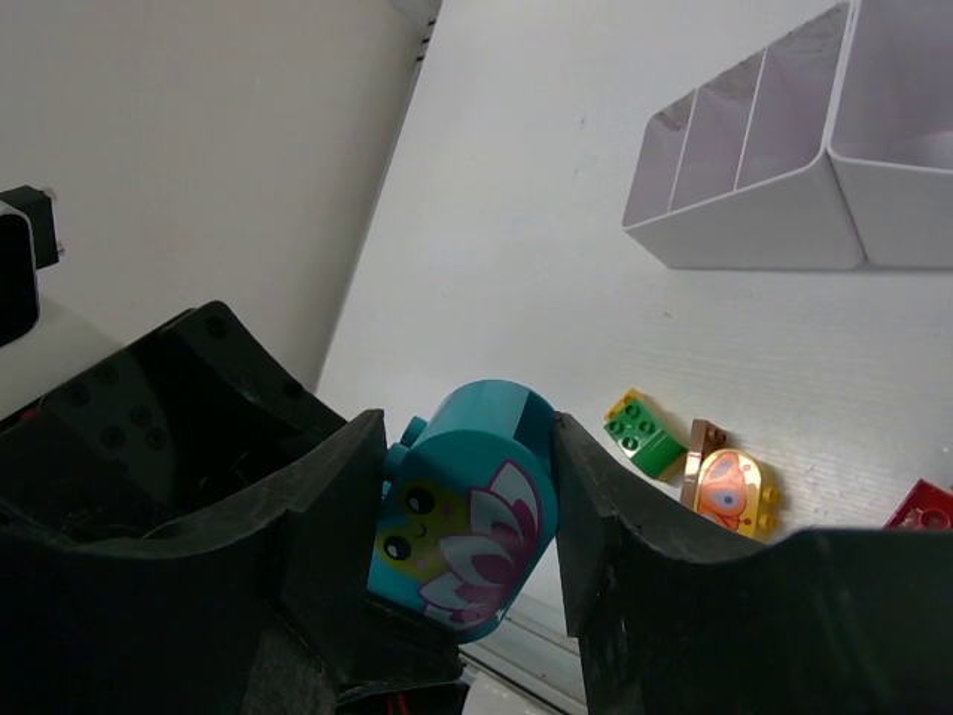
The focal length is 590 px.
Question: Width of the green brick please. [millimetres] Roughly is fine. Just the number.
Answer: 30

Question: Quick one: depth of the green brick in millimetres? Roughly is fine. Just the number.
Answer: 400

